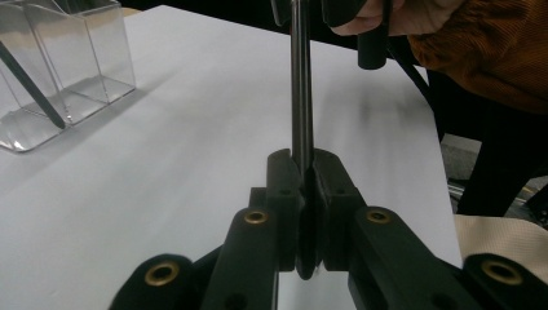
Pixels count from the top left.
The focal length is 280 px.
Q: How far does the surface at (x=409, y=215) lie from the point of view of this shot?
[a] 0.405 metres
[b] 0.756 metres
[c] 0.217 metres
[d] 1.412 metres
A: c
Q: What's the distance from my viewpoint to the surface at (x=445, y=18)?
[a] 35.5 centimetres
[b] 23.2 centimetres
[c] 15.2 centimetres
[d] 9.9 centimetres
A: b
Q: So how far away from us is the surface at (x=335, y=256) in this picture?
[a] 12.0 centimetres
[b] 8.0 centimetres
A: b
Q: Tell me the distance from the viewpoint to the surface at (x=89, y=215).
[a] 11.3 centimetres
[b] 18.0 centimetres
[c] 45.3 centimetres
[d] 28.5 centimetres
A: b
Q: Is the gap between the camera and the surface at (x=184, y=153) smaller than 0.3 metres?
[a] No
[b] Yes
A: b
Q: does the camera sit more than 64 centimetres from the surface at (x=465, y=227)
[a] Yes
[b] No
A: b
